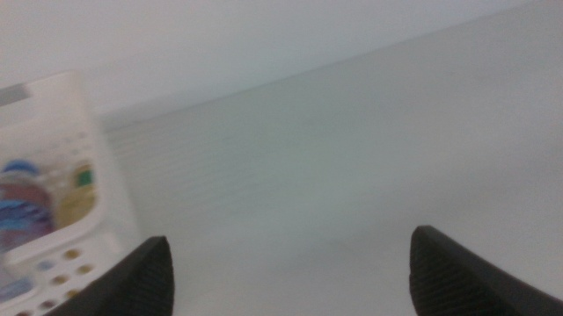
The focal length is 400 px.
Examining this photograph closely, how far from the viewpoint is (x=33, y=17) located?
1.551 feet

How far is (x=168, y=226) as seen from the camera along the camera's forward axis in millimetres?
408

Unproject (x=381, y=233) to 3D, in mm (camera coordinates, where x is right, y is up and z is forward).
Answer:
(85, -65, 354)

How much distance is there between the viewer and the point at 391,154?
1.441 feet

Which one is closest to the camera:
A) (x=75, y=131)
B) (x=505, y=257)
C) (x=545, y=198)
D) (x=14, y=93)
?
(x=505, y=257)

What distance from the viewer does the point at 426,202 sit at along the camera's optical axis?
1.229ft

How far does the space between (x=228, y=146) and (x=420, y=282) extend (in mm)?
416

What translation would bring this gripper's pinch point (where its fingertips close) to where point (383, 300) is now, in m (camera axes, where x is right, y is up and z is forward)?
(0.071, -0.078, 0.184)

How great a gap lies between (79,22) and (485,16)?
63.8cm

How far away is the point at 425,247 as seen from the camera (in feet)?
0.348

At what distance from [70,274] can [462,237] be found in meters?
0.291

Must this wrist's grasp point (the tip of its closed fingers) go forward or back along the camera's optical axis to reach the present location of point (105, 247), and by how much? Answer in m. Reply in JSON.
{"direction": "forward", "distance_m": 0.113}

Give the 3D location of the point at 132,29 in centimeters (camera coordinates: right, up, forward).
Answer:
(-19.8, 16.9, 51.7)

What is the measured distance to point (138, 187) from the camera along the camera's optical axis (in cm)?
46.9

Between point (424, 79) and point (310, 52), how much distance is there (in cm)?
17.7

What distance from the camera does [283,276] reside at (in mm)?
336

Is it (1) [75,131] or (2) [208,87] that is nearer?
(1) [75,131]

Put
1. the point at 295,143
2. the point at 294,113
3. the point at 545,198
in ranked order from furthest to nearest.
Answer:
the point at 294,113 → the point at 295,143 → the point at 545,198

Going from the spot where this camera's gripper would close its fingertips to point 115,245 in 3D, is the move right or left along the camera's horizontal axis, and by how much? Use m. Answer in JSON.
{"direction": "left", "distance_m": 0.105}

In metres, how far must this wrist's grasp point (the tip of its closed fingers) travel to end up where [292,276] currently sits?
0.227

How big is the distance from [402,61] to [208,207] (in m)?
0.383

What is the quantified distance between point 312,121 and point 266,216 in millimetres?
171

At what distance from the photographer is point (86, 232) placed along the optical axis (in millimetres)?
211

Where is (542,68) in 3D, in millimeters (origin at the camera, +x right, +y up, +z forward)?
(339, 120, 527)

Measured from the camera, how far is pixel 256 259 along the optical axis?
0.356m

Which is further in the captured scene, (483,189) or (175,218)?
(175,218)

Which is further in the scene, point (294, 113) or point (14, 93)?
point (294, 113)
